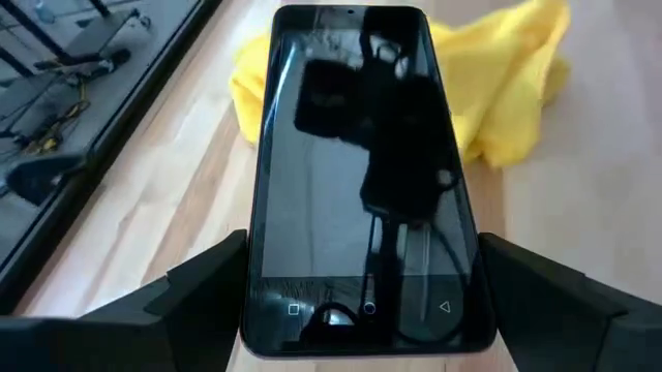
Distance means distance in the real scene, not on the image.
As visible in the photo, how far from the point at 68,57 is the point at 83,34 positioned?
0.363m

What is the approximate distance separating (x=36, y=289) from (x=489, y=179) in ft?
1.109

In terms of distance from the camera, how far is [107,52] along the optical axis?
2441 mm

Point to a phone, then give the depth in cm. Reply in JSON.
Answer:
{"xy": [362, 176], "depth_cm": 10.9}

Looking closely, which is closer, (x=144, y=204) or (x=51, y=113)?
(x=144, y=204)

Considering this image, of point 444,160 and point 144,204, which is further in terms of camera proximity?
point 144,204

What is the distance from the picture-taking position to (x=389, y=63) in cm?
13.4

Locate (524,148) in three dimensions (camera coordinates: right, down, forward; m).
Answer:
(0.111, -0.024, 0.194)

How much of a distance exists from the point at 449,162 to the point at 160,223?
0.229 metres

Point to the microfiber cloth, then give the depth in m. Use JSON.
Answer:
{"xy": [507, 98], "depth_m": 0.192}

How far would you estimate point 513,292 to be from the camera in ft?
0.280

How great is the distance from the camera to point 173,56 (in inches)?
15.47

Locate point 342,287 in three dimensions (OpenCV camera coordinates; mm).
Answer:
(2, 27, 93)

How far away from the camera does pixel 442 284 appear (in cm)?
9.3

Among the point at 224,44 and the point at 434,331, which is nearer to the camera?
the point at 434,331

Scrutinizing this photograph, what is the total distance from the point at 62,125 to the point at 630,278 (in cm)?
273.5

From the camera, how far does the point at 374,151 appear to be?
11.3cm

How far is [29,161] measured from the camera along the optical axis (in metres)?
0.291

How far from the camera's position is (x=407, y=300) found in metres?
0.091
